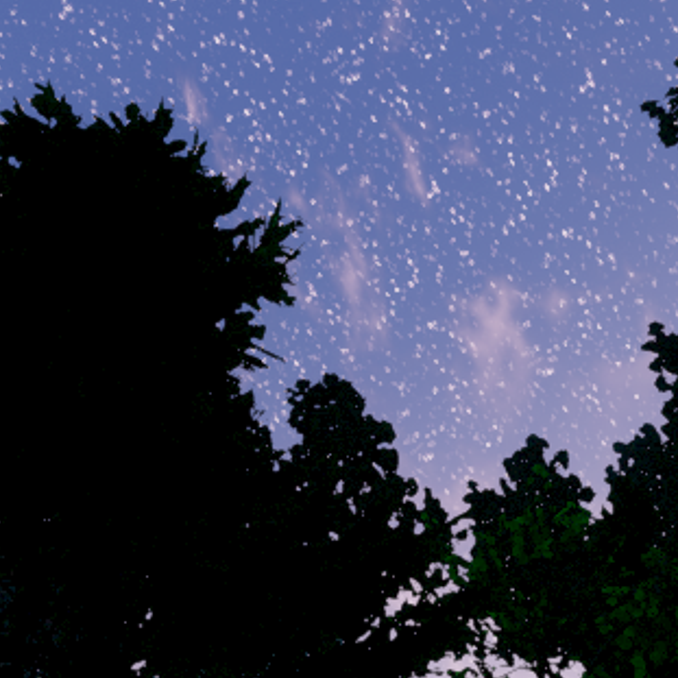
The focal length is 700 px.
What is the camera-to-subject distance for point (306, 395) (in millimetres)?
46949

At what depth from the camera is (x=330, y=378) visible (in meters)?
47.4

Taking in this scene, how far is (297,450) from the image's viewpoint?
141 feet

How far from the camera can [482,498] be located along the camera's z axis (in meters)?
49.1

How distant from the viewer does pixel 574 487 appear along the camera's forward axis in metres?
54.3

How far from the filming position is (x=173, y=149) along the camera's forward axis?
4.44 m

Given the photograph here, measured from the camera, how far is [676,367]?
5632 cm
